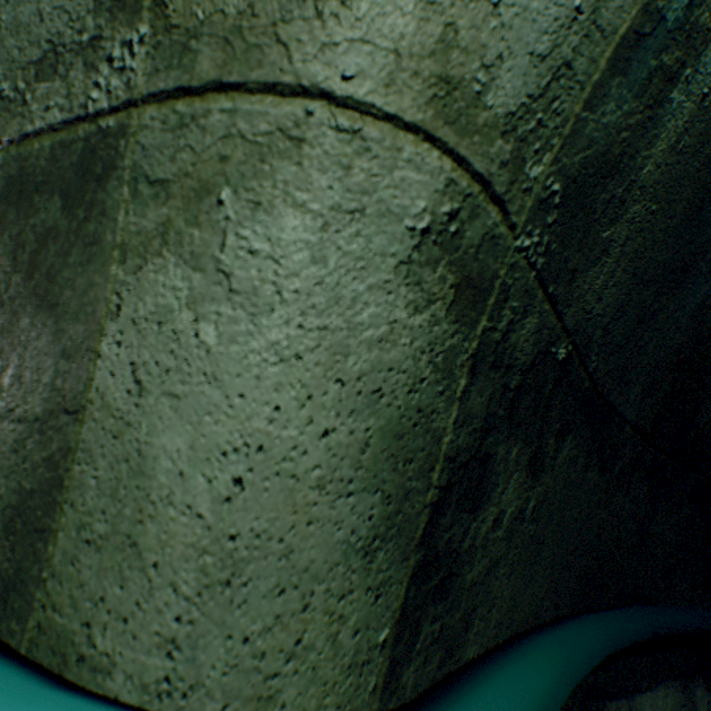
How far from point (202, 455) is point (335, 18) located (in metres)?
0.45

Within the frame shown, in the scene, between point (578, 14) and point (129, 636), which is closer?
point (129, 636)

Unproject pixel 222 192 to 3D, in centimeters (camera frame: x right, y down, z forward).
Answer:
(-13, -16, 49)

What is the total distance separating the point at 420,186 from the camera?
0.52 m

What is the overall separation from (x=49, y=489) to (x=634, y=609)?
182 cm

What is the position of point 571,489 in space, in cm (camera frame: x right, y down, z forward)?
(57, 35, 138)

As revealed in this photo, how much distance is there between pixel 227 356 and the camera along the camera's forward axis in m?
0.48

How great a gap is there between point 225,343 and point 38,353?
0.89 ft

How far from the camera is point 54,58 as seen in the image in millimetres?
639

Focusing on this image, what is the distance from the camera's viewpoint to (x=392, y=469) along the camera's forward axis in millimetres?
547

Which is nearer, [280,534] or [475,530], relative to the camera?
[280,534]

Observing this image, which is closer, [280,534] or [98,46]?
[280,534]

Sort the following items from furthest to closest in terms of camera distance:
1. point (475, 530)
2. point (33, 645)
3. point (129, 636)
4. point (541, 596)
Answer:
point (541, 596), point (475, 530), point (33, 645), point (129, 636)

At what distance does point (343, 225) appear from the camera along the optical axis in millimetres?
494

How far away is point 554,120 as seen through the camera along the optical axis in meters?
0.65

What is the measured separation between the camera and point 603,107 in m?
0.75

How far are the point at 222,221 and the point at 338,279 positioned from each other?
13cm

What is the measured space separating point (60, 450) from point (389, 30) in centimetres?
55

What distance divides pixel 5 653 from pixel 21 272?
44 cm

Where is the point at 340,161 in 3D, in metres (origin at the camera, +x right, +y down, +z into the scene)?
(-0.02, -0.19, 0.49)

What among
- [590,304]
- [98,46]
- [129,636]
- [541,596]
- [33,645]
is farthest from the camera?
[541,596]

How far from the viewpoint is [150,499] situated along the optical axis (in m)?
0.47

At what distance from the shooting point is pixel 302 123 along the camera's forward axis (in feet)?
1.59
